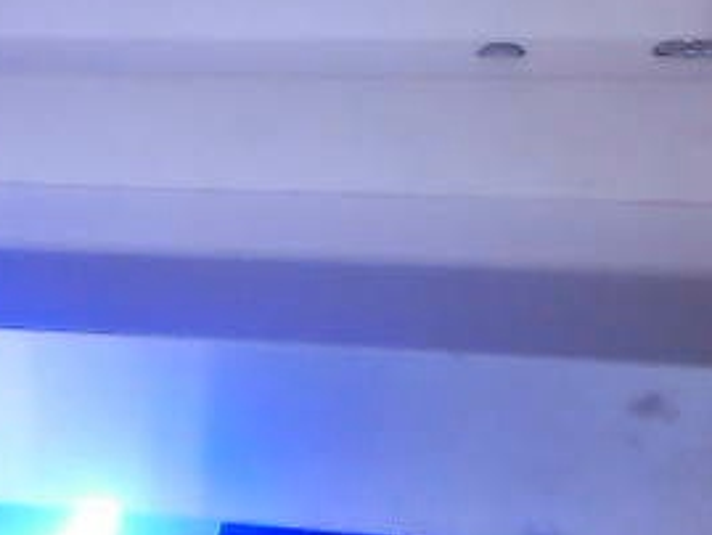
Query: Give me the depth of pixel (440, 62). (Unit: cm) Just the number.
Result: 24.7
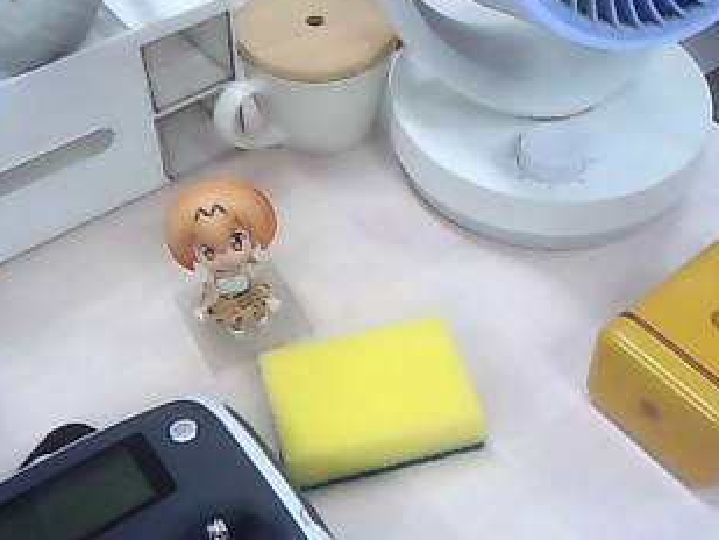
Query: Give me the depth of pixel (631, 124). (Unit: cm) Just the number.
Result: 63.7
